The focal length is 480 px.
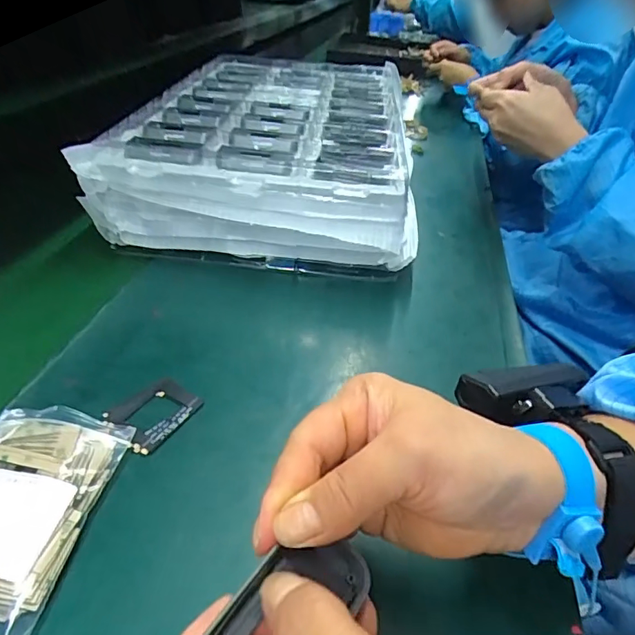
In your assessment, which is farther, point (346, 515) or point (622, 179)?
point (622, 179)

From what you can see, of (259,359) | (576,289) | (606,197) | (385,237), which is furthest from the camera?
(576,289)

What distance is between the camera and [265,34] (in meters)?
1.787

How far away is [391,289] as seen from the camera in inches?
18.64

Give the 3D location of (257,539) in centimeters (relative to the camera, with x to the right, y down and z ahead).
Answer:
(-2.3, 8.4, 18.1)

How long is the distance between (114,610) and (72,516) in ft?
0.170

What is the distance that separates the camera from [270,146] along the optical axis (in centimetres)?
50.3

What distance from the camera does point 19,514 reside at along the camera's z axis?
24.4 cm

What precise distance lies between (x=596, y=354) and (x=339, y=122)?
43.9 centimetres

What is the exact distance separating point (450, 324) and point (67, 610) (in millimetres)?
341

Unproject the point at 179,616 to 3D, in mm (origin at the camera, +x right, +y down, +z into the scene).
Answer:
(-69, 150, 239)

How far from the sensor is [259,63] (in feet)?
2.677

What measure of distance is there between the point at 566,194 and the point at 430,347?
27.3 centimetres

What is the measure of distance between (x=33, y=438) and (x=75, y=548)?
0.237 feet

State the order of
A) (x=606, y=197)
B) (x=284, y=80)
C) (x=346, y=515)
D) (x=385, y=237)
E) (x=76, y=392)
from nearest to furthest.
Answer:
(x=346, y=515) < (x=76, y=392) < (x=385, y=237) < (x=606, y=197) < (x=284, y=80)

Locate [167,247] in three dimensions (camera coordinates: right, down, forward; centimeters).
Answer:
(-15.0, -7.0, 47.6)

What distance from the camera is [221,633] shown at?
0.159m

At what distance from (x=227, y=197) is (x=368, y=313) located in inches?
6.69

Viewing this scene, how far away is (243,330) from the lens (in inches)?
16.63

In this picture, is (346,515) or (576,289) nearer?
(346,515)

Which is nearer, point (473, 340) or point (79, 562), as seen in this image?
point (79, 562)

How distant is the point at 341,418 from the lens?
0.677 feet

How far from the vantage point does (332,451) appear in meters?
0.203
